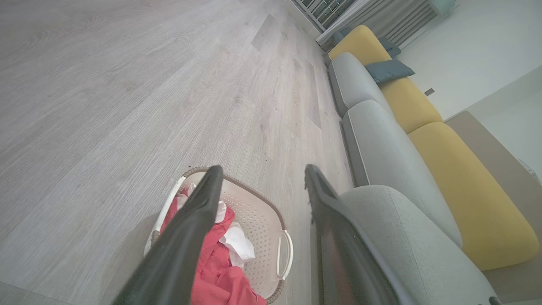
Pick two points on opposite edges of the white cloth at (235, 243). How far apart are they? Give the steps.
Actual size ≈ 9.2 cm
Opposite edges: (227, 231), (246, 261)
Size in the image = √((246 − 227)² + (261 − 231)²) = 36 px
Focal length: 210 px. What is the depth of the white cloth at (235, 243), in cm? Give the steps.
Depth = focal length × actual size ÷ size in the image = 210 × 9.2 ÷ 36 = 53.7 cm
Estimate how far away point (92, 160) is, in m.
0.470
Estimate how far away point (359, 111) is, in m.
1.787
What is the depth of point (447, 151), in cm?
160.2
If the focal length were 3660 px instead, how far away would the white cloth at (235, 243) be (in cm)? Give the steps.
Depth = focal length × actual size ÷ size in the image = 3660 × 9.2 ÷ 36 = 935.3 cm
